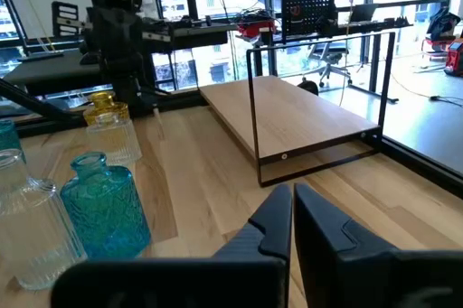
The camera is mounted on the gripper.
(1) Is the black frame rail at x=371, y=135 leftwards compared to the claw?
Solution: No.
(2) What is the current distance between the fingertips and the teal vase at x=99, y=195? Use a full sentence.
Solution: The teal vase at x=99, y=195 lies roughly 22.3 centimeters from the fingertips.
(3) What's the remaining forward stroke to the black frame rail at x=371, y=135? Use a full sentence.
Solution: To be level with the black frame rail at x=371, y=135, the gripper must still advance 32.9 centimeters.
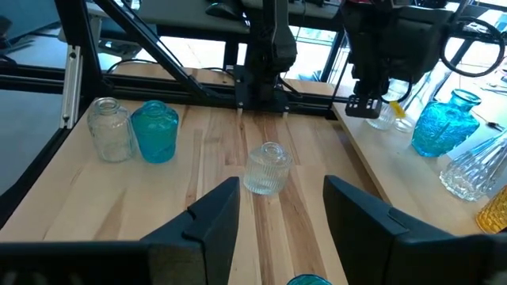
(4) Is the blue vase at x=155, y=119 leftwards compared to the claw?
Solution: Yes.
(5) What's the remaining forward stroke to the blue vase at x=155, y=119? Use a full sentence.
Solution: To be level with the blue vase at x=155, y=119, the gripper must still advance 27.8 centimeters.
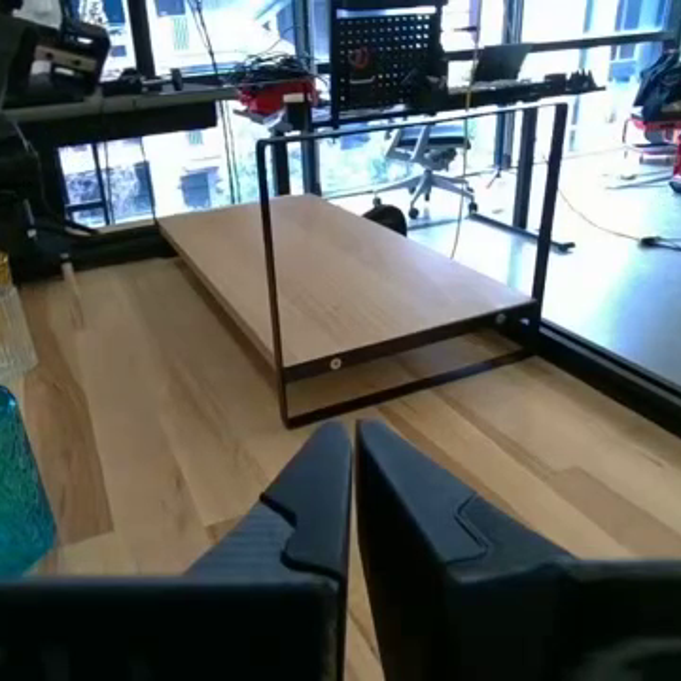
(6) Is the black frame rail at x=517, y=318 leftwards compared to the claw?
Solution: No.
(7) What's the remaining forward stroke to the black frame rail at x=517, y=318? Use a full sentence.
Solution: To be level with the black frame rail at x=517, y=318, the gripper must still advance 33.1 centimeters.
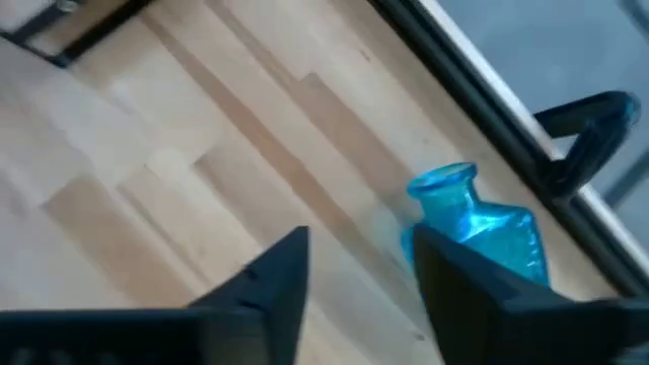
(8) Is the blue vase leftwards compared to the claw?
Solution: No.
(9) What's the remaining forward stroke to the blue vase? Use a full sentence.
Solution: To be level with the blue vase, the gripper must still advance 6.8 centimeters.
